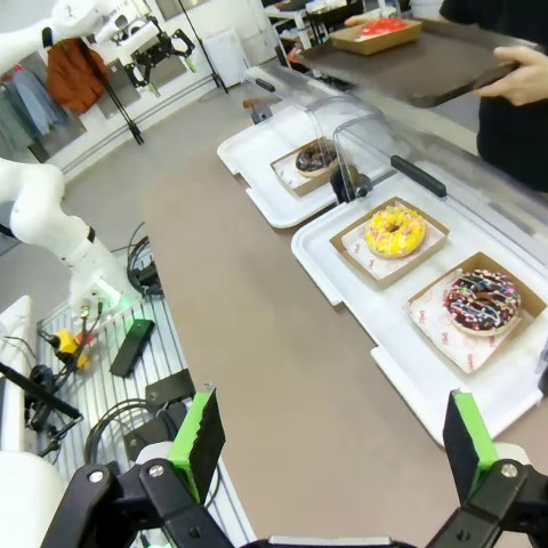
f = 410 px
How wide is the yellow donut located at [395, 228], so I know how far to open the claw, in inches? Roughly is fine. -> 4 inches
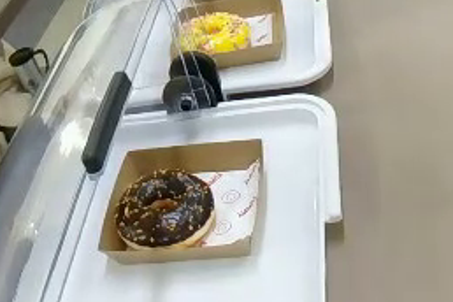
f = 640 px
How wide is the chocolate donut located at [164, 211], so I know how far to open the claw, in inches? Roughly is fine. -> 4 inches
